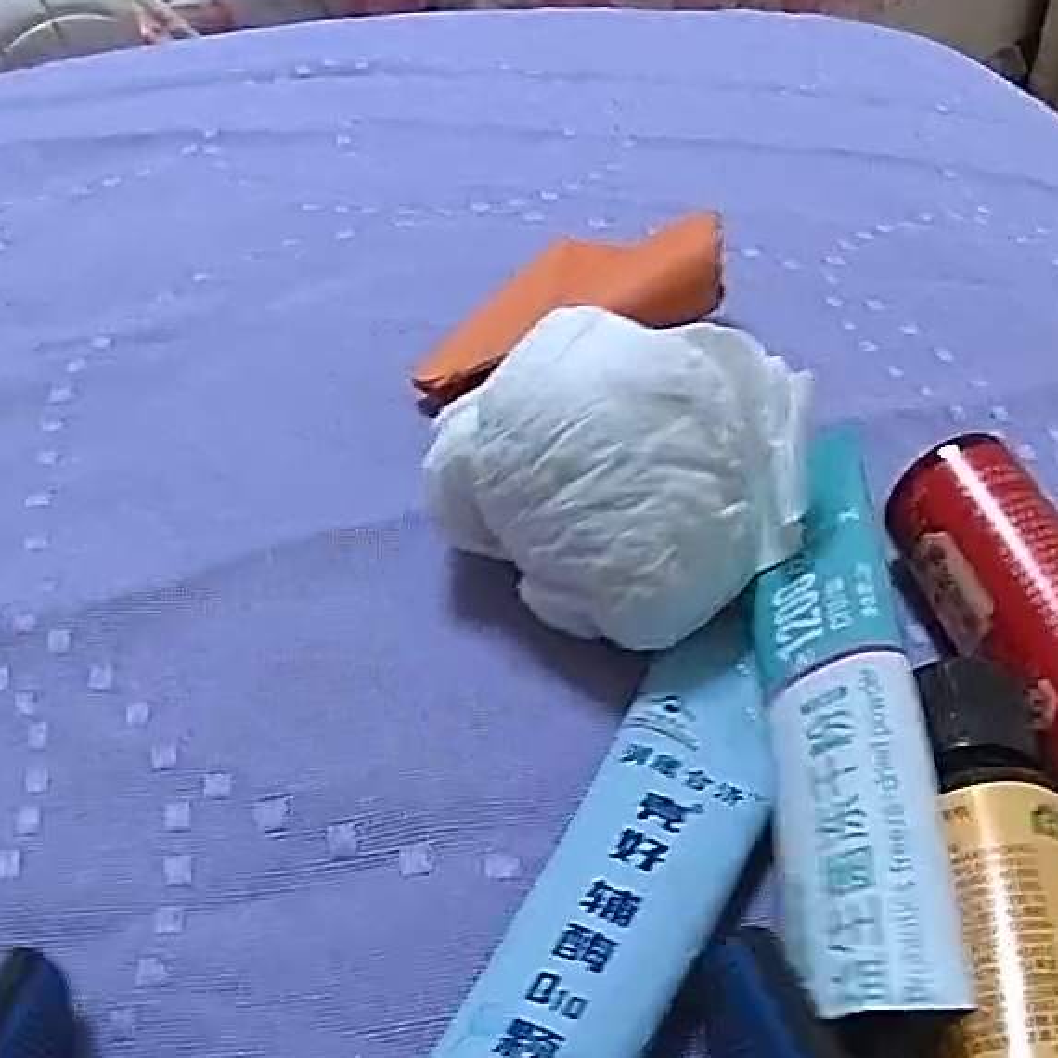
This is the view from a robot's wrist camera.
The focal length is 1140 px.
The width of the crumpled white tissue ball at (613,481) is 4.2cm.
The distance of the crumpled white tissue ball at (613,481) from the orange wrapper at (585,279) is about 6.1cm.
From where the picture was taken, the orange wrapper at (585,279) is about 17.6cm away.
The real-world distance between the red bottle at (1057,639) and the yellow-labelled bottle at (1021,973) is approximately 5.0cm.
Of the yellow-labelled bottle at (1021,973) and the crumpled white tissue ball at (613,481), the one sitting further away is the crumpled white tissue ball.
